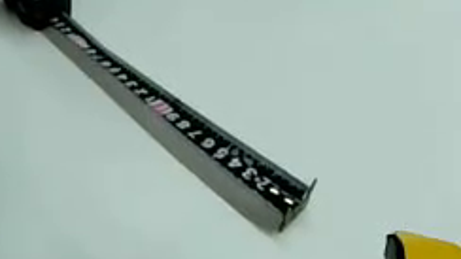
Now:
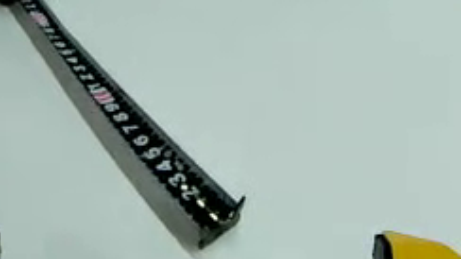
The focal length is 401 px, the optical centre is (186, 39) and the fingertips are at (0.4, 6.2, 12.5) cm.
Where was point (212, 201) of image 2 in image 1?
[284, 188]
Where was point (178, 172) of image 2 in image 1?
[249, 167]
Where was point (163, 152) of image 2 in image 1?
[230, 151]
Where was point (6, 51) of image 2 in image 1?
[50, 73]
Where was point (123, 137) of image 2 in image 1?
[192, 142]
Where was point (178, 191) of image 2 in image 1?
[253, 183]
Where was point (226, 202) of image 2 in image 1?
[298, 187]
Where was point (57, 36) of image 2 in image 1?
[101, 56]
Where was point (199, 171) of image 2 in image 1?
[268, 163]
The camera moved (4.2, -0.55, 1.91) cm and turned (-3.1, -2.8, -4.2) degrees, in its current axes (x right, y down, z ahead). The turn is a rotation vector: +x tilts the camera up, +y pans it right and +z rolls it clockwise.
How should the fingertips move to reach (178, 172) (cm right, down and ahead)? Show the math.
In image 1: (249, 167)
Lens distortion: small
Corrected for the turn = (249, 167) rotated by (3.1, 2.8, 4.2) degrees = (259, 149)
Disparity in x = 259 - 178 = 81 px
Pixels from centre = 259 - 186 = 73 px
Depth = (focal length * move right - pixels from centre * move ahead) / disparity = (401 * 4.2 - 73 * 1.91) / 81 = (1684.2 - 139.43) / 81 = 1544.77 / 81 = 19.1 cm
Right of the camera ≈ -0.4 cm
Down from the camera ≈ 6.6 cm
Offset = (right, down, depth) - fingertips = (-0.4, 6.6, 19.1) - (0.4, 6.2, 12.5) = (-0.8, 0.4, 6.6) cm
If I closed now, would that point be between the fingertips? no
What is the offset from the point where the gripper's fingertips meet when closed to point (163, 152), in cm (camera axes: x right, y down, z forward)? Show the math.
In image 1: (230, 151)
Lens distortion: small
Corrected for the turn = (230, 151) rotated by (3.1, 2.8, 4.2) degrees = (242, 132)
Disparity in x = 242 - 163 = 79 px
Pixels from centre = 242 - 186 = 56 px
Depth = (focal length * move right - pixels from centre * move ahead) / disparity = (401 * 4.2 - 56 * 1.91) / 79 = (1684.2 - 106.96) / 79 = 1577.24 / 79 = 20.0 cm
Right of the camera ≈ -1.2 cm
Down from the camera ≈ 5.8 cm
Offset = (right, down, depth) - fingertips = (-1.2, 5.8, 20.0) - (0.4, 6.2, 12.5) = (-1.6, -0.4, 7.5) cm
If I closed now, would that point be between the fingertips? no
